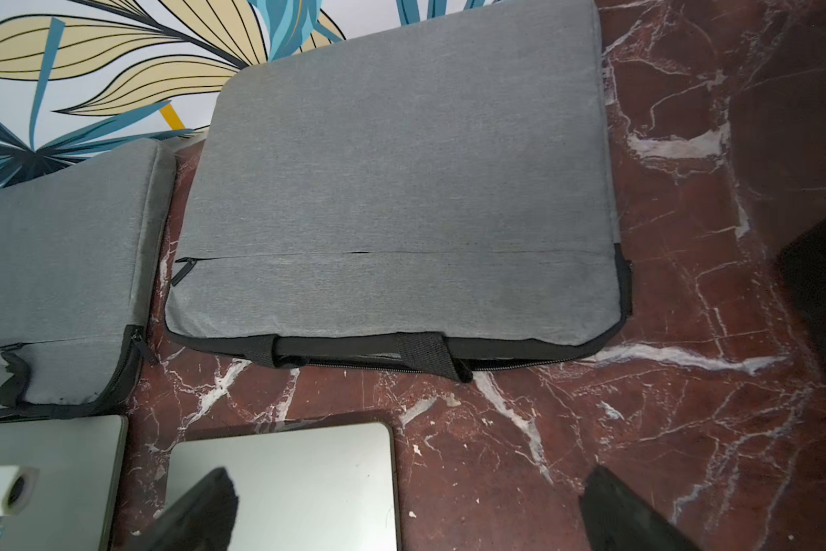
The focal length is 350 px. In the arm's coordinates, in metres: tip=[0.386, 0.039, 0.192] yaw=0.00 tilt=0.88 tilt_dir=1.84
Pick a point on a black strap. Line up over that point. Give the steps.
Black strap: pixel (423, 350)
Going straight down, the gripper lands at: (484, 453)
Error right in the picture: about -0.032 m
Error up in the picture: about 0.062 m
Picture right, in the arm's axes = (cos(yaw), sin(yaw)) = (cos(0.00), sin(0.00)) = (1.000, 0.000)
Picture up, in the arm's axes = (-sin(yaw), cos(yaw)) = (0.000, 1.000)
Move = error right * picture right + error up * picture up = -0.032 * (1.000, 0.000) + 0.062 * (0.000, 1.000) = (-0.032, 0.062) m
New position = tip + move = (0.386, 0.039) + (-0.032, 0.062) = (0.354, 0.101) m
Length of the move = sqrt((-0.032)^2 + 0.062^2) = 0.070 m
Lined up before the move (within 0.02 m)? 0.070 >= 0.02, so no
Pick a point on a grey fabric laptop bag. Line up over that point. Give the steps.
Grey fabric laptop bag: pixel (399, 232)
Going straight down, the gripper lands at: (484, 453)
Error right in the picture: about -0.052 m
Error up in the picture: about 0.152 m
Picture right, in the arm's axes = (cos(yaw), sin(yaw)) = (cos(0.00), sin(0.00)) = (1.000, 0.000)
Picture up, in the arm's axes = (-sin(yaw), cos(yaw)) = (0.000, 1.000)
Move = error right * picture right + error up * picture up = -0.052 * (1.000, 0.000) + 0.152 * (0.000, 1.000) = (-0.052, 0.152) m
New position = tip + move = (0.386, 0.039) + (-0.052, 0.152) = (0.334, 0.191) m
Length of the move = sqrt((-0.052)^2 + 0.152^2) = 0.161 m
Lined up before the move (within 0.02 m)? 0.161 >= 0.02, so no
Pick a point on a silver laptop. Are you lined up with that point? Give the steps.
Silver laptop: pixel (315, 539)
Going straight down, the gripper lands at: (484, 453)
Error right in the picture: about -0.127 m
Error up in the picture: about -0.058 m
Picture right, in the arm's axes = (cos(yaw), sin(yaw)) = (cos(0.00), sin(0.00)) = (1.000, 0.000)
Picture up, in the arm's axes = (-sin(yaw), cos(yaw)) = (0.000, 1.000)
Move = error right * picture right + error up * picture up = -0.127 * (1.000, 0.000) + (-0.058) * (0.000, 1.000) = (-0.127, -0.058) m
New position = tip + move = (0.386, 0.039) + (-0.127, -0.058) = (0.259, -0.019) m
Length of the move = sqrt((-0.127)^2 + (-0.058)^2) = 0.140 m
Lined up (within 0.02 m)? 0.140 >= 0.02, so no
